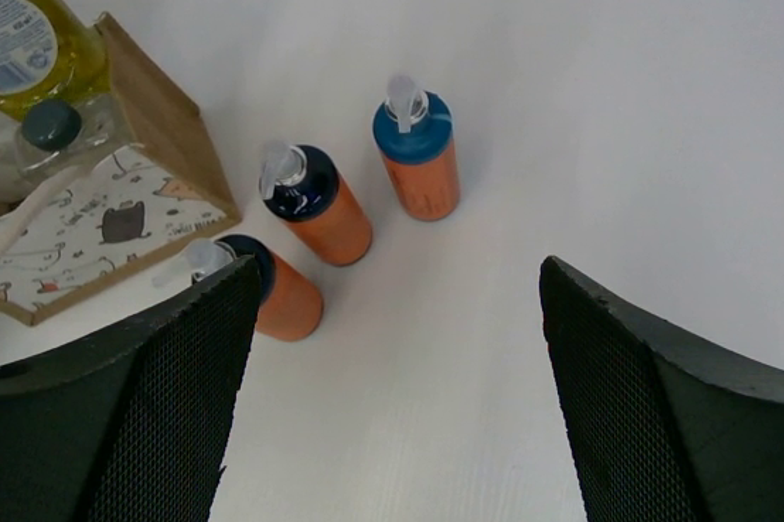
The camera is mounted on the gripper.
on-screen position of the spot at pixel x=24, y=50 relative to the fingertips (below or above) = Above.
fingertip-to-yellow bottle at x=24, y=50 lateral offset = Left by 9.4 inches.
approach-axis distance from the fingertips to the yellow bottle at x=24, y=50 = 8.3 inches.
